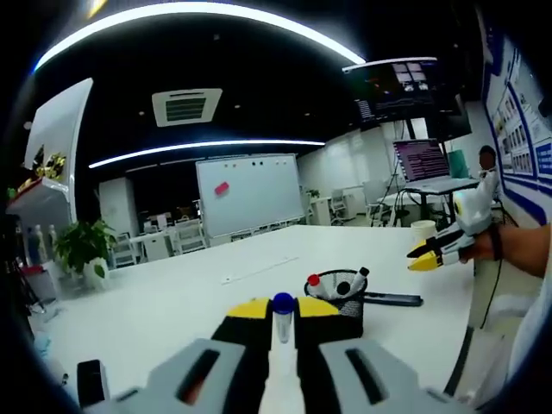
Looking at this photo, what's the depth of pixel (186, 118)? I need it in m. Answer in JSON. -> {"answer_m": 2.30}
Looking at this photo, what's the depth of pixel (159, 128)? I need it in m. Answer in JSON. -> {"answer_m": 2.53}
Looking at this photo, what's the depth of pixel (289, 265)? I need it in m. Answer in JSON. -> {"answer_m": 0.59}
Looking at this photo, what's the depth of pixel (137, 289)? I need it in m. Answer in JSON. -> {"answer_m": 0.47}
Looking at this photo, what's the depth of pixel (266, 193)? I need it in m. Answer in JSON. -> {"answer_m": 1.51}
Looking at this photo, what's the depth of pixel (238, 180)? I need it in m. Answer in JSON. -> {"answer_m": 1.40}
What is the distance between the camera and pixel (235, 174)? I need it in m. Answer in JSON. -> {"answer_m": 1.39}
